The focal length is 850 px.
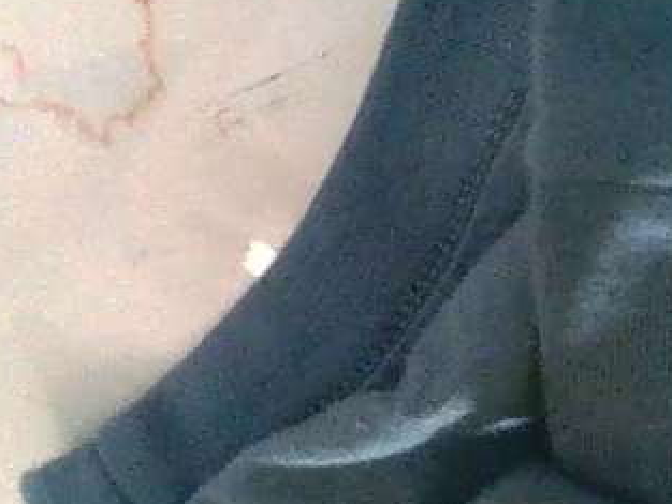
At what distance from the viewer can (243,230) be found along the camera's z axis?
0.358 feet

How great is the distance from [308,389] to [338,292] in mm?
13

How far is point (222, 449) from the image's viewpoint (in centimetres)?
11.4

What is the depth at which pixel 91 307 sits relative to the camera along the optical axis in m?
0.120

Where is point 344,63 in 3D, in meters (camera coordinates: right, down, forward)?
(0.001, -0.022, 0.098)

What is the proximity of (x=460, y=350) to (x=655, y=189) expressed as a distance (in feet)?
0.089

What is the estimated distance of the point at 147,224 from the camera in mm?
113

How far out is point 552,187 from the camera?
83mm

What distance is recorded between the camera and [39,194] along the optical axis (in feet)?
0.384

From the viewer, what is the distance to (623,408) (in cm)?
8.6

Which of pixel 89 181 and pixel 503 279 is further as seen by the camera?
pixel 89 181

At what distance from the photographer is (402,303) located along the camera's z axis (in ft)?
0.326

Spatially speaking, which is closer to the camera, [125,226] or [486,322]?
[486,322]

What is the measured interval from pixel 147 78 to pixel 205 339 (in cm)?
3.4

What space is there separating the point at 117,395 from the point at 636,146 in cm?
8.1

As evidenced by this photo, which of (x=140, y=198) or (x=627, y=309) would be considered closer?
(x=627, y=309)

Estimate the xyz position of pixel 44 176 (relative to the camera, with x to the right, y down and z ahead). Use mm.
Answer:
(-38, -10, 116)

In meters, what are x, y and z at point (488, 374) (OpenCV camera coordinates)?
(0.016, 0.013, 0.090)

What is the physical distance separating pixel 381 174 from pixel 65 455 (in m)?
0.065

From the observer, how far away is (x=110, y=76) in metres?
0.108
